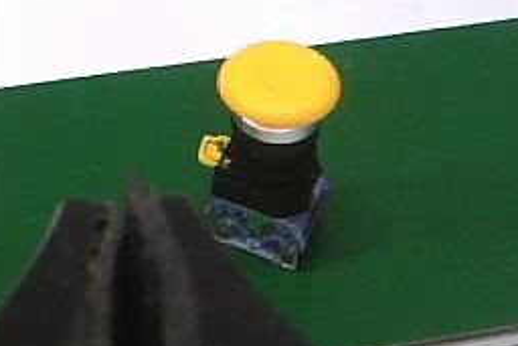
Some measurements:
Side to side, the width of the yellow button @ [276, 81] is about 3.8 cm.
The estimated depth of the yellow button @ [276, 81] from the camera is 31.3 cm.
